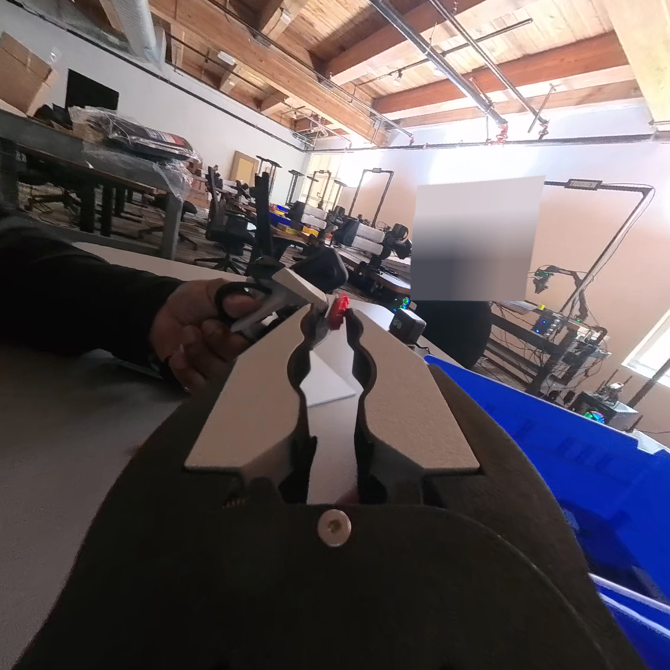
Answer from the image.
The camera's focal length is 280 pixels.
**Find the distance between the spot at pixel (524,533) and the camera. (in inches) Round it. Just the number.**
2

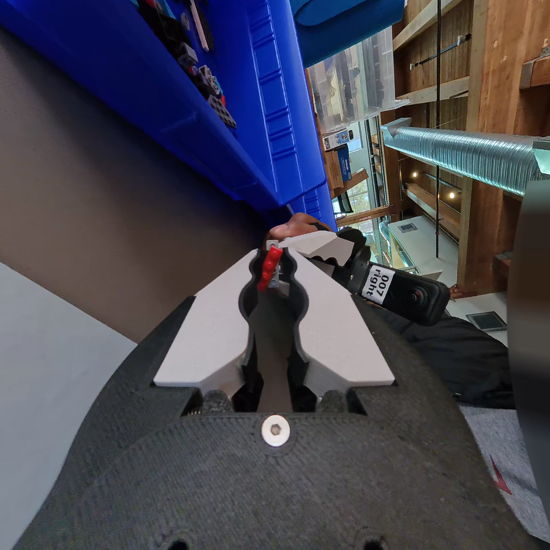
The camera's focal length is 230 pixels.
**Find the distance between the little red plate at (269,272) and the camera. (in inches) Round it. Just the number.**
6

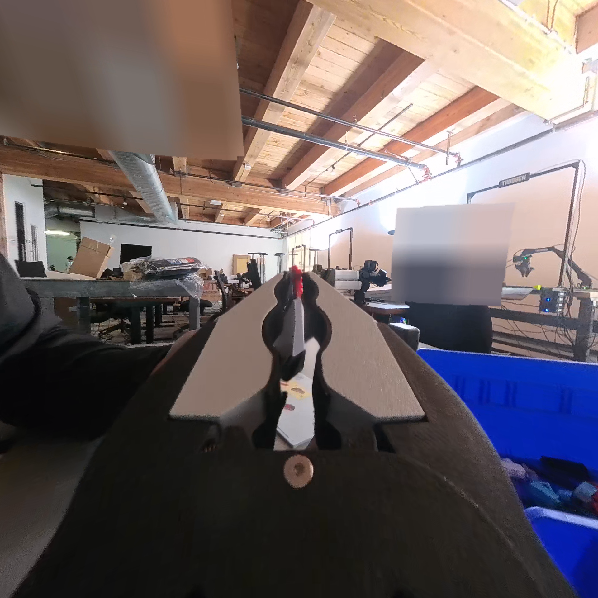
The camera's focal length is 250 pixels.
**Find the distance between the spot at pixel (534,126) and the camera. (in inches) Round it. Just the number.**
120

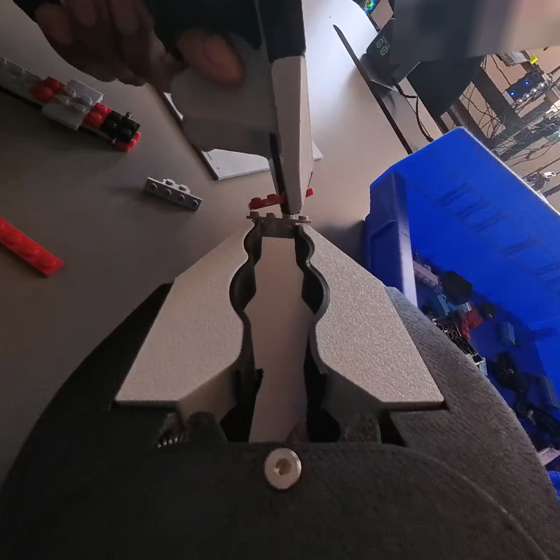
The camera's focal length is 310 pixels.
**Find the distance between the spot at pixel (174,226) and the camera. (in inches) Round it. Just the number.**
7

